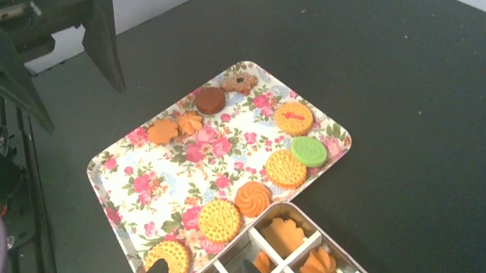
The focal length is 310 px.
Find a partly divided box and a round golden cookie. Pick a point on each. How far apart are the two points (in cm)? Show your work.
Partly divided box: at (246, 245), depth ≈ 32.8 cm
Round golden cookie: at (221, 220), depth ≈ 34.8 cm
Offset across the image ≈ 3.2 cm
Depth offset = 34.8 − 32.8 = 2.0 cm
Straight-line distance = √(offset across the image² + depth offset²) = √(3.2² + 2.0²) = 3.8 cm
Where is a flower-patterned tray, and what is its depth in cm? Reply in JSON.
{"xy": [154, 182], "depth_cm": 40.7}
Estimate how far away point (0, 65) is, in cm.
23.5
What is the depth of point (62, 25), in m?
0.289
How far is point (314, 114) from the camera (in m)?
0.413
